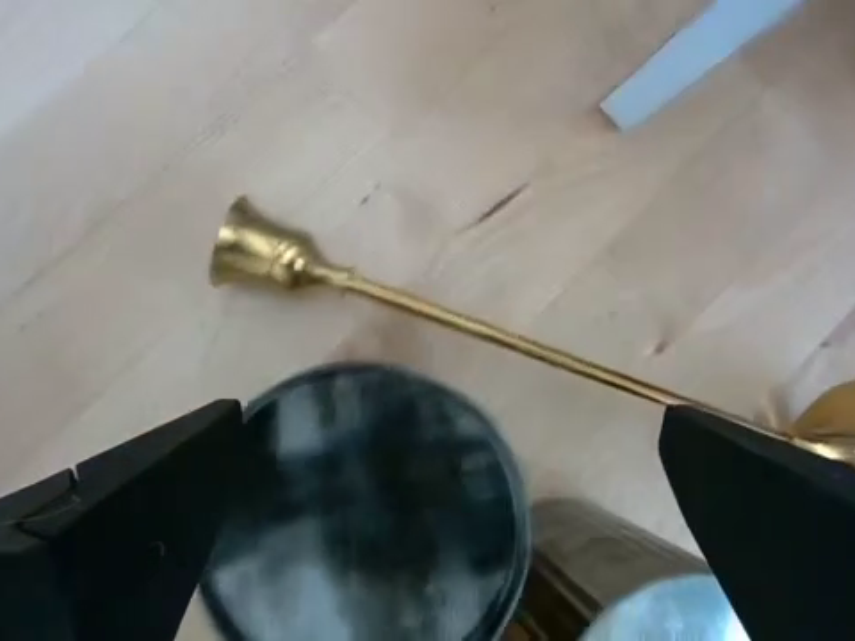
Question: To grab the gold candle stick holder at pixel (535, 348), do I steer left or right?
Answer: right

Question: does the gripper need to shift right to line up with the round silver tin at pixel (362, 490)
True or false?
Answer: false

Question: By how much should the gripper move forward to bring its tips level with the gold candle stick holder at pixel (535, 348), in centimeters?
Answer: 11.6

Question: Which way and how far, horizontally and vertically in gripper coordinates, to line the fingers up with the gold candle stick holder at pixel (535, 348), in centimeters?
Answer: right by 4.5, down by 3.1

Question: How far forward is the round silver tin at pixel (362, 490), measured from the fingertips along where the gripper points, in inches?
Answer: 0.7

